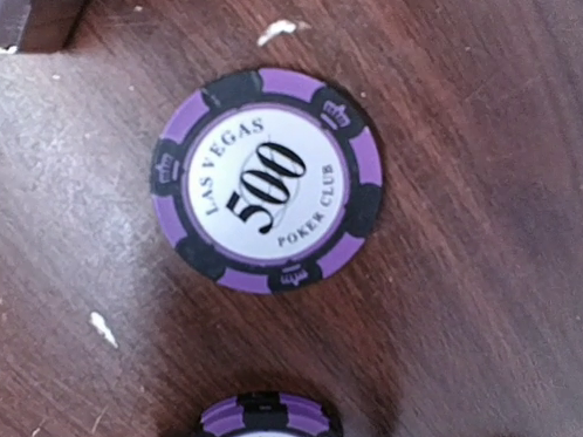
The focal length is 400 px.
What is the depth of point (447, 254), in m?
0.07
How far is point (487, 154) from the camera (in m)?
0.07
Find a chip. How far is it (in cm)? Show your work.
Pixel: (267, 169)
Endpoints: (158, 217), (375, 144)
Apparent size = √((375 − 158)² + (217 − 144)²) = 229 px
True size ≈ 3.9 cm
Depth = focal length × true size / apparent size = 400 × 3.9 / 229 = 6.8 cm
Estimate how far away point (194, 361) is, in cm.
8.4
